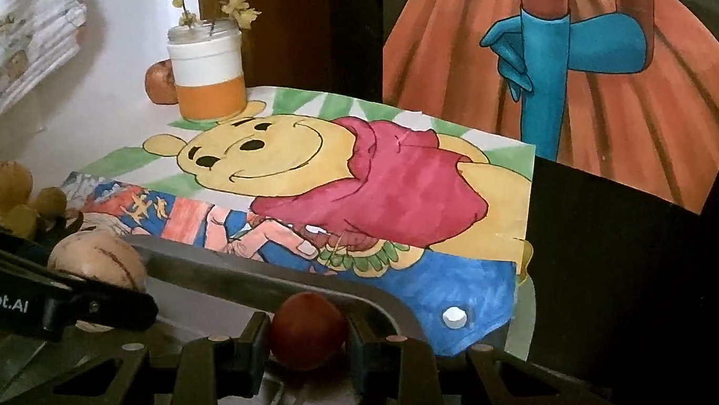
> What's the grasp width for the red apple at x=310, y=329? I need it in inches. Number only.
1.2
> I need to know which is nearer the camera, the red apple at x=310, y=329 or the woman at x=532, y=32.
red apple
